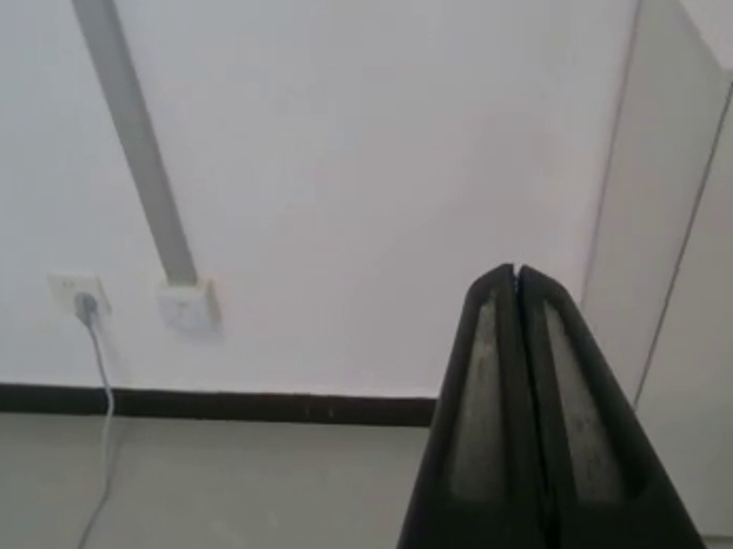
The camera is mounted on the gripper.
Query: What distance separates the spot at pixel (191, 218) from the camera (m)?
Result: 0.847 m
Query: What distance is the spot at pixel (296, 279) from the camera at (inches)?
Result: 35.0 in
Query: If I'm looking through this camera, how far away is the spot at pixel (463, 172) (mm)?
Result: 762 mm
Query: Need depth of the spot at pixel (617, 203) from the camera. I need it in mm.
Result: 676 mm
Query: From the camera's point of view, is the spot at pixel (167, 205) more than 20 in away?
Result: Yes
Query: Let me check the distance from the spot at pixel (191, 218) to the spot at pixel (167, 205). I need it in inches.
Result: 1.2 in
